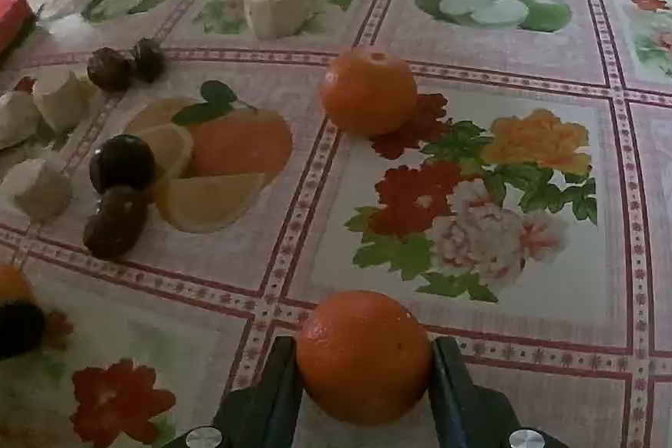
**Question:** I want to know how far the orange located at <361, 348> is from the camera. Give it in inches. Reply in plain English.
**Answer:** The estimated depth of the orange located at <361, 348> from the camera is 4.0 inches.

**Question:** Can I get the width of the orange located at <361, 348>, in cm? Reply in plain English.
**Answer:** The span of the orange located at <361, 348> from edge to edge is 3.1 centimeters.

